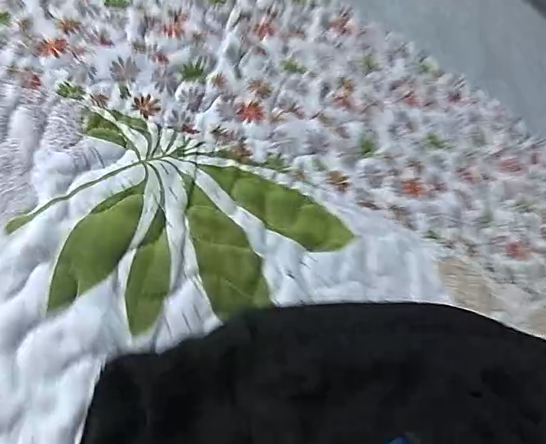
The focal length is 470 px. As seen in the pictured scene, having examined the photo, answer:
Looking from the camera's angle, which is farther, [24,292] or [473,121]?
[473,121]

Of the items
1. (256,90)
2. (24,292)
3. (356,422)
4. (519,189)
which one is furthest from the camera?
(519,189)

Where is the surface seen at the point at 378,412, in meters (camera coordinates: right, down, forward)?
(0.045, 0.074, 0.177)

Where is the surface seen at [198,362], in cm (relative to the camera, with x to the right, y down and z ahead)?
(-2.6, 4.9, 16.0)

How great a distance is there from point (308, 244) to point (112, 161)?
0.091 metres

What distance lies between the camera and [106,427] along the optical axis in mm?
140

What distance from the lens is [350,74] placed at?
27.5 cm

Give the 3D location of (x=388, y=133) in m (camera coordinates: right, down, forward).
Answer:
(0.068, -0.053, 0.269)

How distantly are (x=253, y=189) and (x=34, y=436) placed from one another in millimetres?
135

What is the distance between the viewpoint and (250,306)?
18.7 centimetres

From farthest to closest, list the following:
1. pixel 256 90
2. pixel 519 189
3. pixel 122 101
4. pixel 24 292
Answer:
1. pixel 519 189
2. pixel 256 90
3. pixel 122 101
4. pixel 24 292

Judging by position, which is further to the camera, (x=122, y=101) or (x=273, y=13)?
(x=273, y=13)

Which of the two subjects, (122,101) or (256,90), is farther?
(256,90)

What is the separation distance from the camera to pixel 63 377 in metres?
0.143

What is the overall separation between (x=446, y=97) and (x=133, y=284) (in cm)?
25.8

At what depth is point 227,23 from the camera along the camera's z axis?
9.74 inches

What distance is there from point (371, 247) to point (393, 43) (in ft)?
0.550

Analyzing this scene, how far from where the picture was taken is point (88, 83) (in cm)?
19.4

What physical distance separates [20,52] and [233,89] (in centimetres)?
10.2

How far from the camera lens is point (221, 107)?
0.220 metres

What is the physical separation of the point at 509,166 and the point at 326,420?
0.252 metres

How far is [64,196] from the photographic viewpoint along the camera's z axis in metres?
0.169

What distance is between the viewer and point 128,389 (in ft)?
0.488
